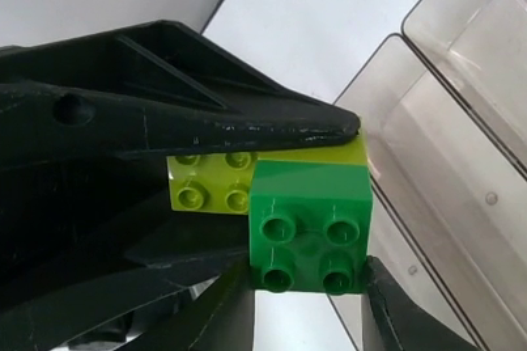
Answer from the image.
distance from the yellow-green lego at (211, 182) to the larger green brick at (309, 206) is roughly 4.9cm
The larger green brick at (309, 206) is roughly 3.1cm across.
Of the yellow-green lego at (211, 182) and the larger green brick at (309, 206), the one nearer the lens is the larger green brick.
